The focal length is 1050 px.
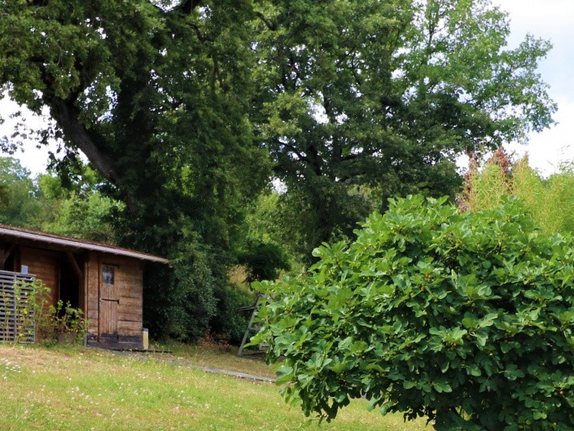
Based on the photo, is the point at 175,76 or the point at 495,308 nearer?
the point at 495,308

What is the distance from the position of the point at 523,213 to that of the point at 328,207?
81.2 feet

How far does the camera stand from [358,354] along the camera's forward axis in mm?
11281

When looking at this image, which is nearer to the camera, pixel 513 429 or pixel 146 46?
pixel 513 429

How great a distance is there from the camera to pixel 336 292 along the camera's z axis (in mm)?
11884

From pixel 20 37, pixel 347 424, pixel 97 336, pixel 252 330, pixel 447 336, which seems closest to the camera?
pixel 447 336

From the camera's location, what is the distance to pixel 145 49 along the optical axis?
87.4ft

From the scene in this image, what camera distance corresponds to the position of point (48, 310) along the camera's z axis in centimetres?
2507

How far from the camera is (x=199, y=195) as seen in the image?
31046mm

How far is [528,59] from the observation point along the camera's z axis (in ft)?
145

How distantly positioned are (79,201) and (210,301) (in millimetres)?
7068

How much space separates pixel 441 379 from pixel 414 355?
412 millimetres

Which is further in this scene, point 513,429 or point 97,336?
point 97,336

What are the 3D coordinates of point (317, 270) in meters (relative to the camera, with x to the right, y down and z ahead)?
(0.37, 0.67, 12.83)

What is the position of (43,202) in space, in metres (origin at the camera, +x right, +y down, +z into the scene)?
(-14.11, -0.78, 60.60)

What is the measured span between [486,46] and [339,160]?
9.47 meters

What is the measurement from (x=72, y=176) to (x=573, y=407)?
24.5 m

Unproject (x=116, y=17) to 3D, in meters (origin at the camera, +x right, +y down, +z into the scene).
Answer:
(-4.24, -4.91, 25.75)

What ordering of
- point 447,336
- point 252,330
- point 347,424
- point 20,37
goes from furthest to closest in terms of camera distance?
1. point 252,330
2. point 20,37
3. point 347,424
4. point 447,336

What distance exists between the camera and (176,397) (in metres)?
17.4

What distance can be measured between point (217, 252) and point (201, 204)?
236 centimetres

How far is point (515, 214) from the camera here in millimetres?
12394

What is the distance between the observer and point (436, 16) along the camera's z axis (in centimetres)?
4403
